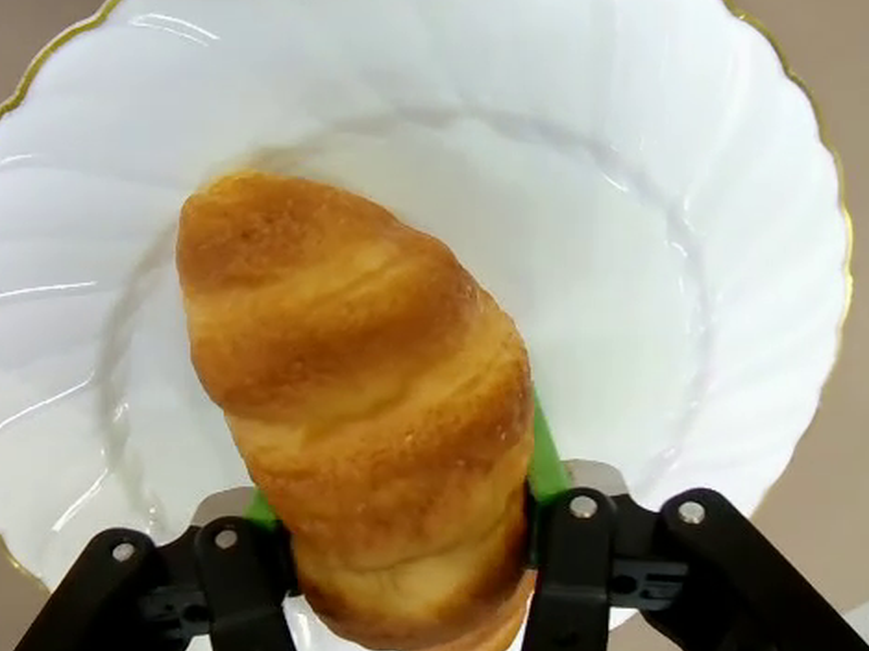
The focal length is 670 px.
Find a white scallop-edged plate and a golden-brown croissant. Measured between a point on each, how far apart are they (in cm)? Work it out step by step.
White scallop-edged plate: at (653, 165), depth ≈ 12.3 cm
Golden-brown croissant: at (367, 426), depth ≈ 10.3 cm
Offset across the image ≈ 7.2 cm
Depth offset = 12.3 − 10.3 = 2.0 cm
Total distance = √(offset across the image² + depth offset²) = √(7.2² + 2.0²) = 7.5 cm
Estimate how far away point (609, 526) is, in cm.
9.6
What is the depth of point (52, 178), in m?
0.11
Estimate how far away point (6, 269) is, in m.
0.12
